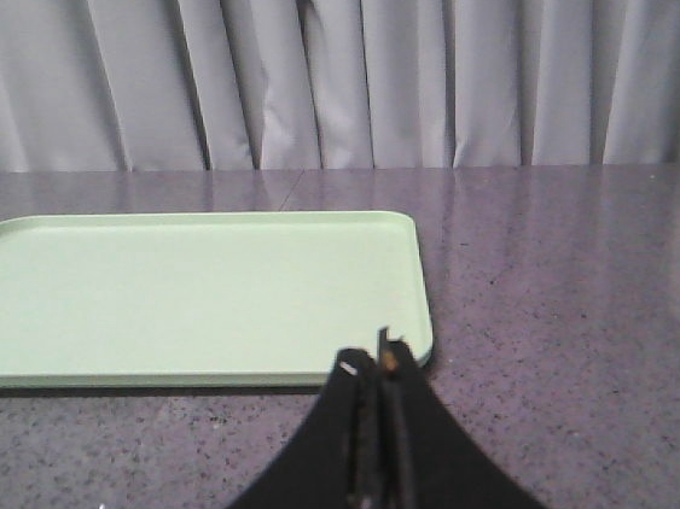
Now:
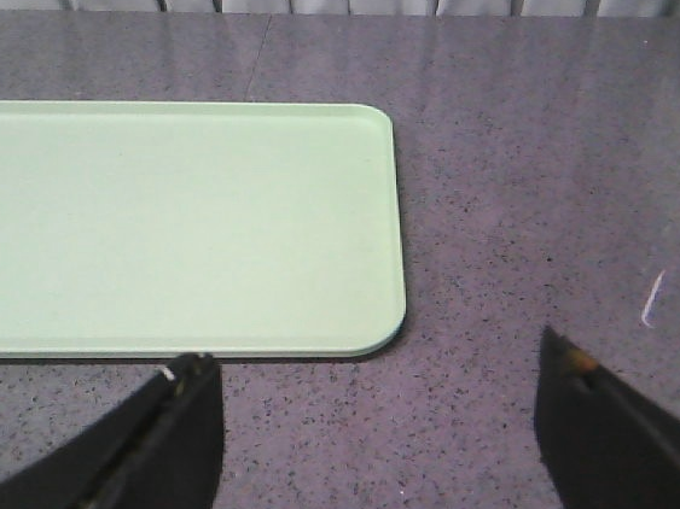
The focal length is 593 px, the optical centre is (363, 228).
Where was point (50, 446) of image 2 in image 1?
[41, 463]
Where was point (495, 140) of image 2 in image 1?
[517, 237]
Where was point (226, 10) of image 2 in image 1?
[264, 167]
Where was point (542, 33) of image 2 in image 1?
[553, 174]
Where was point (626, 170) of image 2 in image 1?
[651, 255]
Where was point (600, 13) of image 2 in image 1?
[606, 161]
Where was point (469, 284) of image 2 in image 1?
[500, 334]
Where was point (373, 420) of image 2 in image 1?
hidden
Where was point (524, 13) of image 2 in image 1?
[534, 163]
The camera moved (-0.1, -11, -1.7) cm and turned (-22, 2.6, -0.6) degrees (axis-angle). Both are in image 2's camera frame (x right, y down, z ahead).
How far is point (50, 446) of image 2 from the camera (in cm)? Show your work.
Match in image 1: (41, 463)
Lens distortion: small
With the camera's turn undone = (41, 463) rotated by (22, -2.6, 0.6) degrees = (28, 223)
Disparity in y = 223 - 446 = -223 px
Pixels from centre = 223 - 228 = -5 px
Depth = (focal length * move down - pixels from centre * move ahead) / disparity = (593 * (-11) - (-5) * (-1.7)) / (-223) = (-6523 - 8.5) / (-223) = -6531.5 / (-223) = 29.3 cm
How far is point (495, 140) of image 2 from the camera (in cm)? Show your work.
Match in image 1: (517, 237)
Lens distortion: small
With the camera's turn undone = (517, 237) rotated by (22, -2.6, 0.6) degrees = (499, 2)
Disparity in y = 2 - 140 = -138 px
Pixels from centre = 2 - 228 = -226 px
Depth = (focal length * move down - pixels from centre * move ahead) / disparity = (593 * (-11) - (-226) * (-1.7)) / (-138) = (-6523 - 384.2) / (-138) = -6907.2 / (-138) = 50.1 cm
